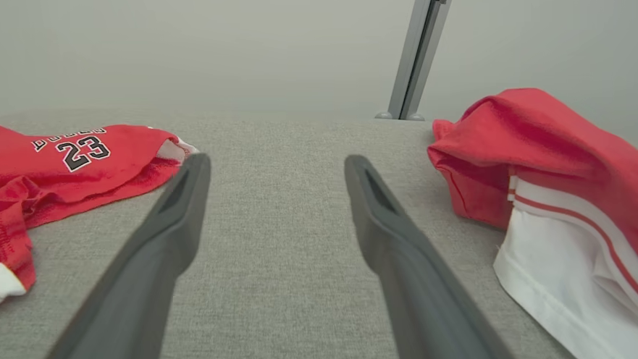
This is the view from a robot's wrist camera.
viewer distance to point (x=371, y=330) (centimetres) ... 21.4
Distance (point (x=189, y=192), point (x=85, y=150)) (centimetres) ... 26.2
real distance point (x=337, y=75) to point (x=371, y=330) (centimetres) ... 57.8
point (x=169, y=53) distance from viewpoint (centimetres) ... 65.0
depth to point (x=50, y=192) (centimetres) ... 24.4
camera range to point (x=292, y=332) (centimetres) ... 20.5
